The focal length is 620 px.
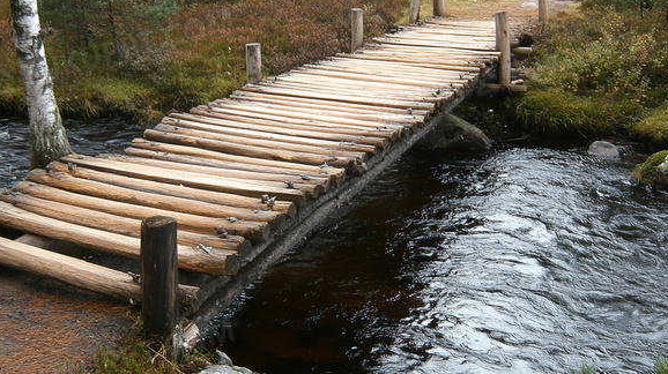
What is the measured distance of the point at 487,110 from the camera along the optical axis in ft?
52.0

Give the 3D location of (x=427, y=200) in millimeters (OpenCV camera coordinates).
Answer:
(1714, 242, 11684)

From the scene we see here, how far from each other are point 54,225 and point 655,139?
12.2m

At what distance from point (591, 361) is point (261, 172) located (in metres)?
4.23

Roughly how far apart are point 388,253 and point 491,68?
6.76 metres

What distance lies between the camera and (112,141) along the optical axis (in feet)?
45.0

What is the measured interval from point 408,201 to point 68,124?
8836 millimetres

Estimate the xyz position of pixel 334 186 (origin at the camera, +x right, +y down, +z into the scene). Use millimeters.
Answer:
(2, -9, 7477)

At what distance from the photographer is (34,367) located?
176 inches

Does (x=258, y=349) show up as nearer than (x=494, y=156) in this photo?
Yes

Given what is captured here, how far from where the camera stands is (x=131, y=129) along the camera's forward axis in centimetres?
1459

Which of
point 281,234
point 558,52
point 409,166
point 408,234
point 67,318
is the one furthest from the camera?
point 558,52

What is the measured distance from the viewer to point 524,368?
6942 millimetres

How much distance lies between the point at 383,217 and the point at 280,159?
3371 mm

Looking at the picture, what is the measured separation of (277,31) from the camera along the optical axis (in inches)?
724

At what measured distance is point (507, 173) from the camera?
12844 mm

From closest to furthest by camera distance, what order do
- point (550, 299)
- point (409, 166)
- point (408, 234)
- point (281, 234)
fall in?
point (281, 234), point (550, 299), point (408, 234), point (409, 166)

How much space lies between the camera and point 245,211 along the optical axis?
6.32m

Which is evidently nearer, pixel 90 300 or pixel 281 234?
pixel 90 300

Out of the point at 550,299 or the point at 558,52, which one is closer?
the point at 550,299

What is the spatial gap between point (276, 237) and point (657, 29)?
13.7m

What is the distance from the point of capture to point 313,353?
7157mm

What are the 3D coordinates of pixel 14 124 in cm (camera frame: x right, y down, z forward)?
(-787, -154, 1472)
